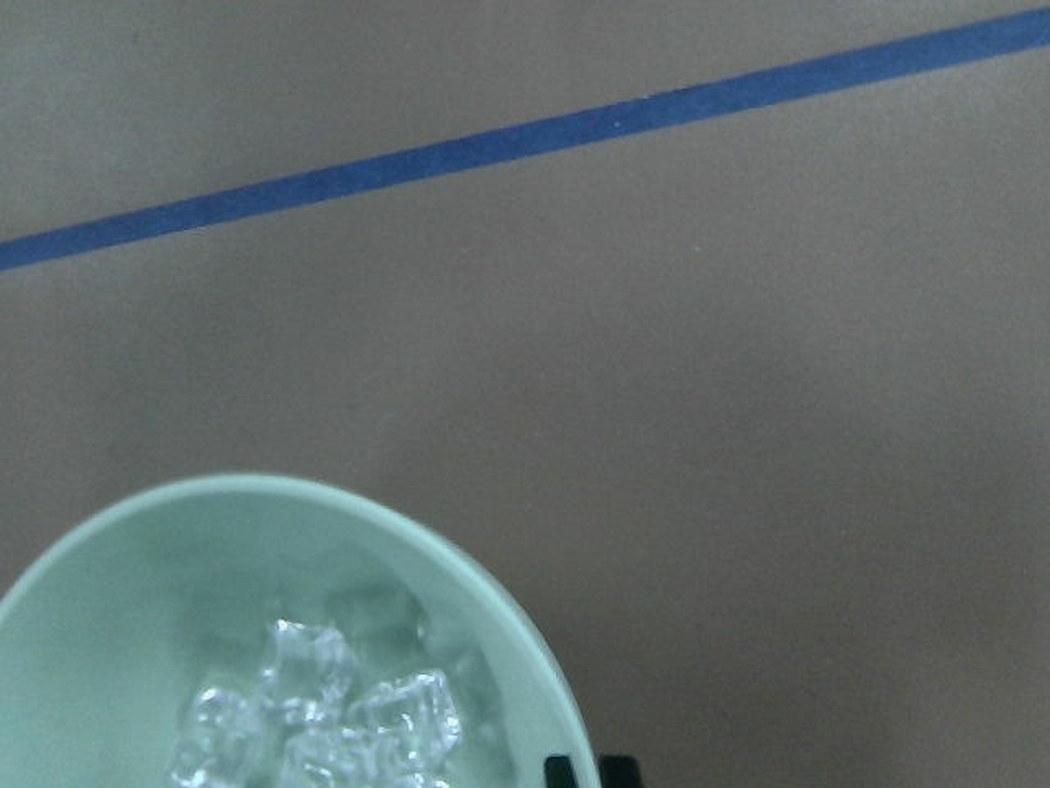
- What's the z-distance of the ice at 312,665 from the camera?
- 7.8 inches.
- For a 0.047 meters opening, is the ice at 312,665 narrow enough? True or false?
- True.
